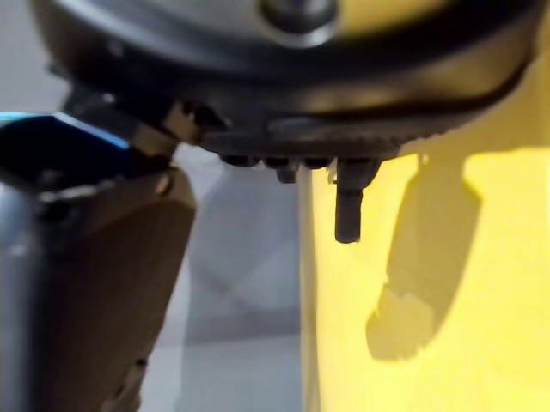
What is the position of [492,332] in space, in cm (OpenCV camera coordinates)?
(6.3, 3.5, 7.7)

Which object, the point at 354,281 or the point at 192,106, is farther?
the point at 354,281

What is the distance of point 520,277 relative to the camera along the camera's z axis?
0.070 meters

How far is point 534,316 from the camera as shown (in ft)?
0.219

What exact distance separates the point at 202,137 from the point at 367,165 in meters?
0.053

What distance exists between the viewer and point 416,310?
104 millimetres

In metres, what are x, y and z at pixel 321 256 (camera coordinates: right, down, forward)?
(0.041, 0.042, 0.254)

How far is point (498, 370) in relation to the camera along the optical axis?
0.075 m

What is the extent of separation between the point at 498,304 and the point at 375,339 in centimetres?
7.1

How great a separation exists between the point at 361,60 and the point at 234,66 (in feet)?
0.077

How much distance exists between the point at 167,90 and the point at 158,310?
0.162 feet

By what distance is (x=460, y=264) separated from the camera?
0.291 ft

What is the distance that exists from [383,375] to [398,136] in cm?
12.2

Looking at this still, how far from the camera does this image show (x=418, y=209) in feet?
0.358

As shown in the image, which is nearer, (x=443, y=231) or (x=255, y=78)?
(x=255, y=78)

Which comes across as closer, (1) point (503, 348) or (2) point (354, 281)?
(1) point (503, 348)

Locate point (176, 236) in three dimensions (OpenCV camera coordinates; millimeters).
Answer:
(-24, 5, 59)

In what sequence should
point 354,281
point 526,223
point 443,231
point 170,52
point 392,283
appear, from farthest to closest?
point 354,281, point 392,283, point 443,231, point 526,223, point 170,52

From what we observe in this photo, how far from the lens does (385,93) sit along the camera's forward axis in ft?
0.166

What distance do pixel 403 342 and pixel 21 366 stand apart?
0.123 m

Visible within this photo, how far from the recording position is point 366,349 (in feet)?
0.526

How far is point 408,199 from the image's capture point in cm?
11.5

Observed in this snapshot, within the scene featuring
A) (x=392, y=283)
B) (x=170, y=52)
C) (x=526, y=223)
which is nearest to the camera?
(x=170, y=52)
